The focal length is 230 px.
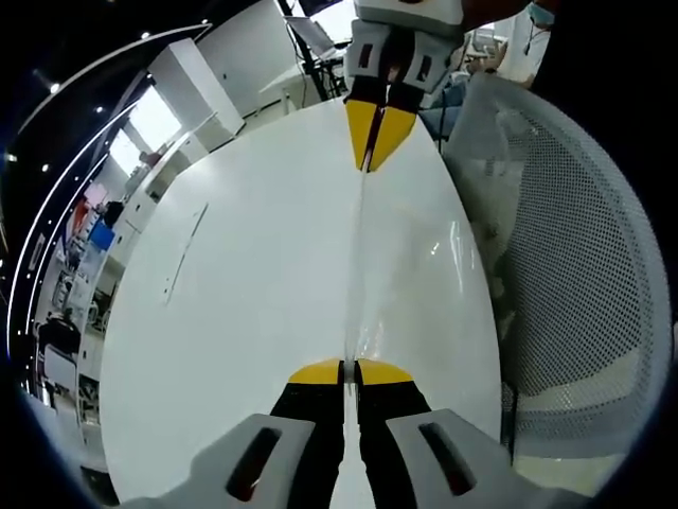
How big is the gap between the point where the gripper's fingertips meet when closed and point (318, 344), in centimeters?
12.6

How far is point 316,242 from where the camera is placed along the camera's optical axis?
31.9 cm

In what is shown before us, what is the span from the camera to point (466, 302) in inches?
8.19

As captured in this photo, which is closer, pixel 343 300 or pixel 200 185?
pixel 343 300

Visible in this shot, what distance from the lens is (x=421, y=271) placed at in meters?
0.245

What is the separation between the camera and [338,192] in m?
0.364

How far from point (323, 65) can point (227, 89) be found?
15.142 ft

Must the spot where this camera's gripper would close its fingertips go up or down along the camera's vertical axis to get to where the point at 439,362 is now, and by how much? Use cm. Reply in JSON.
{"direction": "down", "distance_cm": 5.3}

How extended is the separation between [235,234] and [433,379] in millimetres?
405

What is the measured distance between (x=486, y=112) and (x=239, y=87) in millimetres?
5162

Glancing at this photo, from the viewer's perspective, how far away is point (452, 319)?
0.205 metres

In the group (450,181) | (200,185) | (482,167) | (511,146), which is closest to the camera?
(511,146)

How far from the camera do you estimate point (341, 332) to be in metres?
0.237

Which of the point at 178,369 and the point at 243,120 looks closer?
the point at 178,369

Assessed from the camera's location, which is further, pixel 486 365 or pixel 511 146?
pixel 511 146

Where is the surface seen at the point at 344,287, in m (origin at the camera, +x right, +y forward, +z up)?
(-0.001, 0.266, -0.038)

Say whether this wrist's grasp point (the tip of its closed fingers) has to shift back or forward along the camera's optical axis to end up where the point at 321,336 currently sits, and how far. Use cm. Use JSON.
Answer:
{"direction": "forward", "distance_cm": 11.7}

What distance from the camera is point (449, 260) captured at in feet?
0.785

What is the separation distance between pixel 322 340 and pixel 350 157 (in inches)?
13.36

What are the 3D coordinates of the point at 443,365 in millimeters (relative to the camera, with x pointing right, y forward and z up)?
(94, 184, -106)

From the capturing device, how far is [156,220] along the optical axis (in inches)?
28.26

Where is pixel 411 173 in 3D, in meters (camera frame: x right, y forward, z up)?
(0.106, 0.335, 0.133)

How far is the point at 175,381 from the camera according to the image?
26.2 cm

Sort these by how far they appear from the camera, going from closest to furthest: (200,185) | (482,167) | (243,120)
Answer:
(482,167), (200,185), (243,120)

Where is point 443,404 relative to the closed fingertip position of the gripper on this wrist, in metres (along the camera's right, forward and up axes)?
(0.094, 0.038, -0.090)

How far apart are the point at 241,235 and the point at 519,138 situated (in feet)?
1.540

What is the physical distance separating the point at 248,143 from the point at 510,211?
32.65 inches
